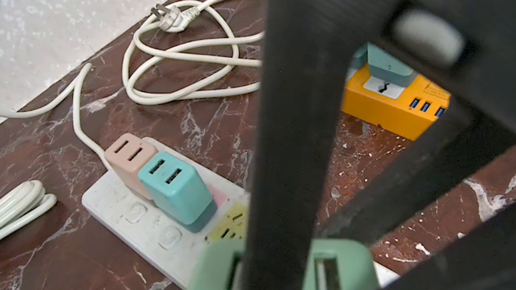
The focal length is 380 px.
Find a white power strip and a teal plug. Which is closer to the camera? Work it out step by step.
White power strip: pixel (129, 214), depth ≈ 30.3 cm
Teal plug: pixel (174, 183), depth ≈ 25.3 cm
Compare the depths: 25.3 < 30.3
Closer to the camera: teal plug
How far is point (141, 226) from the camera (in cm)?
29.4
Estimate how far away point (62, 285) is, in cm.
30.9
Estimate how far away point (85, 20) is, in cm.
55.4
